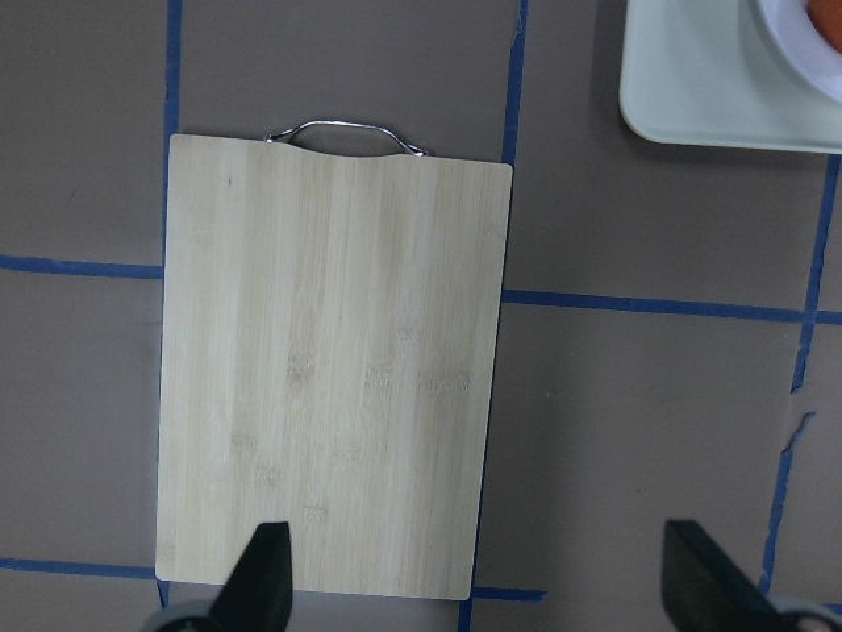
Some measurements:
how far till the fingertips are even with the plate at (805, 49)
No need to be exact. 30cm
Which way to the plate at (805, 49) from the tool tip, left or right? right
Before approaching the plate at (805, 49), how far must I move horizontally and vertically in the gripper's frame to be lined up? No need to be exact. right by 26cm, up by 22cm
